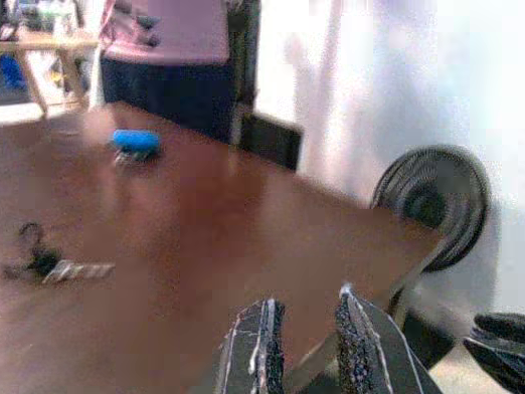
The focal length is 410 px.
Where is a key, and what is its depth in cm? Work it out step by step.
Position in the image: (66, 270)
Endpoints: (49, 272), (113, 265)
Size in the image = sqrt((113 - 49)^2 + (272 - 265)^2) = 64 px
True size: about 6.3 cm
Distance = focal length * true size / size in the image = 410 * 6.3 / 64 = 40.4 cm
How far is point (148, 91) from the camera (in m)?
0.962
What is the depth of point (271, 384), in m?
0.078
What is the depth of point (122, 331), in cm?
34.7
